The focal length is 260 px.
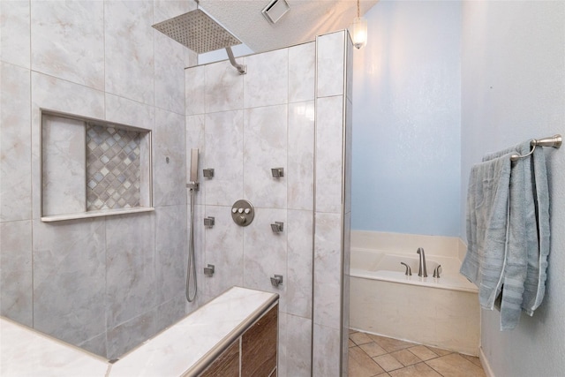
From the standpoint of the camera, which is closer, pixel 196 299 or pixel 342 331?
pixel 342 331

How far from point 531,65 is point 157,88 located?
1929 millimetres

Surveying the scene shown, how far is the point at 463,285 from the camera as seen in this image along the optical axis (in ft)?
6.48

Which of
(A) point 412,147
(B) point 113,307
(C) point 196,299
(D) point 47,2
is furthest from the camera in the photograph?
(A) point 412,147

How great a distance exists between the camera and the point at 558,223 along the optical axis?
89 centimetres

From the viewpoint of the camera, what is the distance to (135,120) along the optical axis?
149 cm

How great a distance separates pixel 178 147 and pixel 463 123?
8.72 ft

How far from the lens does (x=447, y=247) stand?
8.75 feet

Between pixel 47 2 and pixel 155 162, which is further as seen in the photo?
pixel 155 162

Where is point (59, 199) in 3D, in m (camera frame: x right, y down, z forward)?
(-1.06, 0.05, 1.22)

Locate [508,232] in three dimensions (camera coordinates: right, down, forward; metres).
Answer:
(0.91, 0.18, 1.02)

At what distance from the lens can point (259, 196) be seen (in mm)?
1629

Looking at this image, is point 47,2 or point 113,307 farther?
point 113,307

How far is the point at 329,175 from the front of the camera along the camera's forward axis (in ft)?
4.63

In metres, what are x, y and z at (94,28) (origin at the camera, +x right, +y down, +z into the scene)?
(-0.95, -0.81, 1.29)

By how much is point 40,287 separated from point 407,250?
2982mm

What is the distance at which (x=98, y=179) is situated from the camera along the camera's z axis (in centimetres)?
141

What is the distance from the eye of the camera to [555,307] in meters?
0.88

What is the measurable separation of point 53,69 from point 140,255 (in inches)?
40.9

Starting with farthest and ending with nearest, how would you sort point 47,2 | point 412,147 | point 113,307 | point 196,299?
point 412,147
point 196,299
point 113,307
point 47,2

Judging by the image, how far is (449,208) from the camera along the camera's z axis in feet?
8.80

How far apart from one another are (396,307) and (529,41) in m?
1.92

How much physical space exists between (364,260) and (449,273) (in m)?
0.81
